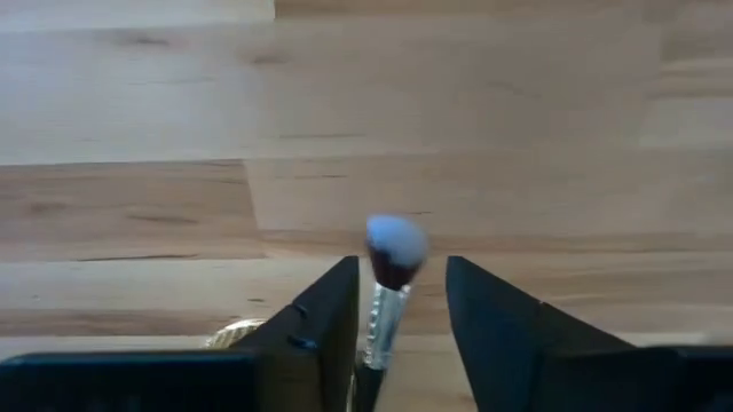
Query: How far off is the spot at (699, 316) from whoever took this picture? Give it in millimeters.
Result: 161 mm
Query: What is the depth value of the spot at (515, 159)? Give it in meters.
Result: 0.130 m
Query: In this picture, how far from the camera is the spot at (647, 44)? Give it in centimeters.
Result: 11.2 cm
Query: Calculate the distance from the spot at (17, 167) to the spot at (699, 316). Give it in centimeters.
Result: 28.1 cm
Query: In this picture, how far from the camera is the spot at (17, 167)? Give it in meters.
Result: 0.135 m
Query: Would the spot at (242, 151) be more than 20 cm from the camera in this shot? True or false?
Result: false
